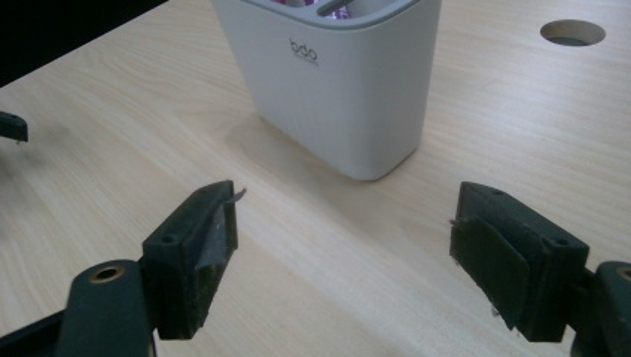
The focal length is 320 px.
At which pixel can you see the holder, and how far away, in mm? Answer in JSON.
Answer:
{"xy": [343, 89], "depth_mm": 168}

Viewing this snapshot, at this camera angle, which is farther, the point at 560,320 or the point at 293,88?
the point at 293,88

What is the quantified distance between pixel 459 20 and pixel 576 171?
21.7 centimetres

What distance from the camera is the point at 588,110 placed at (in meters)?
0.237

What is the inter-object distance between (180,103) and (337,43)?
0.767 ft

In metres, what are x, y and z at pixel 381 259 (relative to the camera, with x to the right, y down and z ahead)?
(0.039, 0.048, 0.191)

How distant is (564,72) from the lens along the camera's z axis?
0.267m

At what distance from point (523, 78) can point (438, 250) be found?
7.21 inches

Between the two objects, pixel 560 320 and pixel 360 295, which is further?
pixel 360 295

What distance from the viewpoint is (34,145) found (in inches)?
12.70

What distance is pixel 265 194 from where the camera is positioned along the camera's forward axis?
0.774 feet

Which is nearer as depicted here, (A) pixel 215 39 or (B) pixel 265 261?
(B) pixel 265 261

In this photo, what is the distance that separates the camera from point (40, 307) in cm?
20.7

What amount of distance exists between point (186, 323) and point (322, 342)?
0.383ft

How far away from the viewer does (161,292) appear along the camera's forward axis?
0.067 metres

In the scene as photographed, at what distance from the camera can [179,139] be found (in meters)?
0.291

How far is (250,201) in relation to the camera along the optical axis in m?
0.234

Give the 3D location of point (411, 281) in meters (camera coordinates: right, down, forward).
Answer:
(0.054, 0.058, 0.180)
